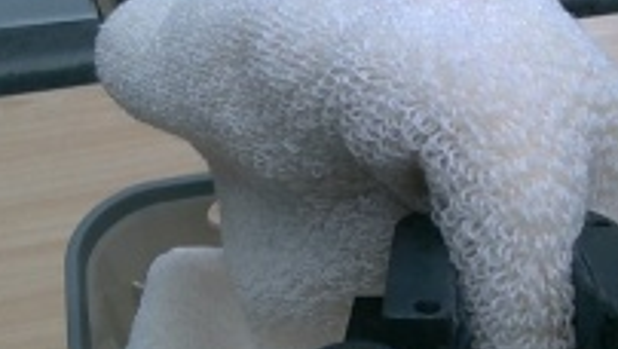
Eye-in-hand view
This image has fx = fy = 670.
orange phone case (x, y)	No orange phone case in this image.
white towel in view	Yes.
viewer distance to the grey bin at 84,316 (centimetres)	26.5
